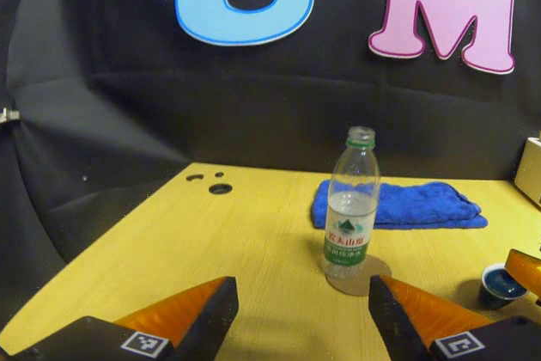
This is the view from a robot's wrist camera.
1. If the cup and the bottle at (355,177) traded places in a tray, with the bottle at (355,177) moving to where the cup is, which way in the image would the bottle at (355,177) move, left or right?
right
2. Which would be the incorrect pick if the instruction was 'take the one on the right in this view', the cup or the bottle at (355,177)?
the bottle
3. If pixel rows were numbered from the bottom of the photo upward, which of the bottle at (355,177) or the cup would sit on a higher-numbered row?
the bottle
